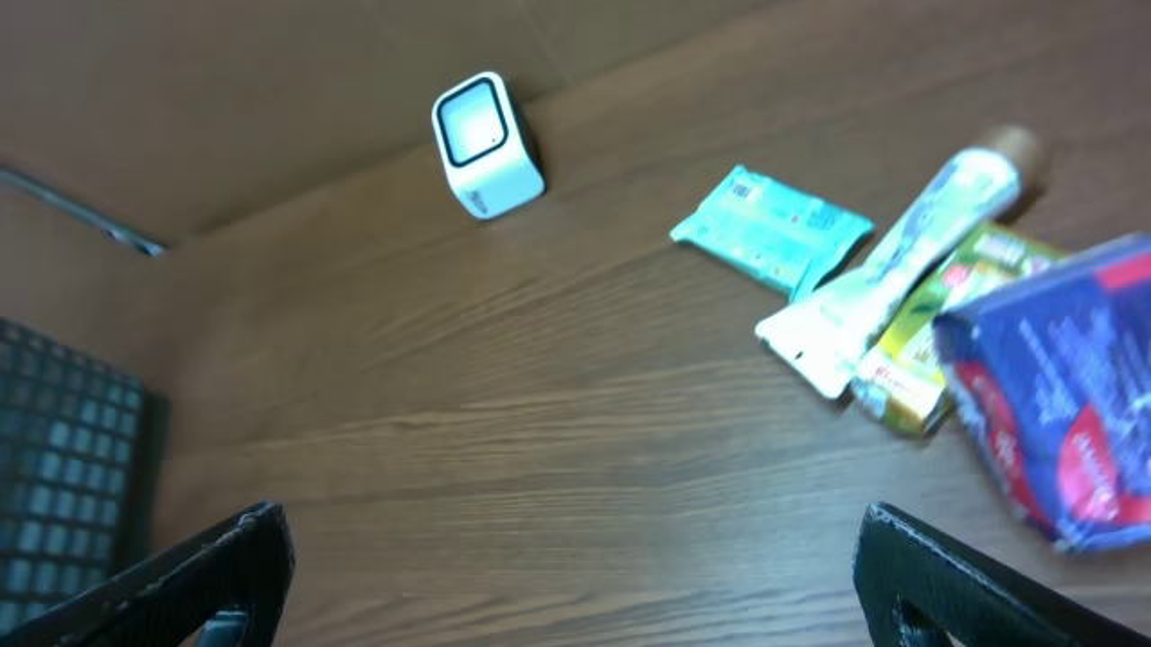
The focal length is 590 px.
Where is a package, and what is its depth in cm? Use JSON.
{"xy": [1045, 344], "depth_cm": 28.8}
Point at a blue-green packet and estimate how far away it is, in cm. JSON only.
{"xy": [761, 223], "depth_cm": 46.5}
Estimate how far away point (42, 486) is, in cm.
59.6
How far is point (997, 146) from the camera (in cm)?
37.7
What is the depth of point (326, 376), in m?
0.657
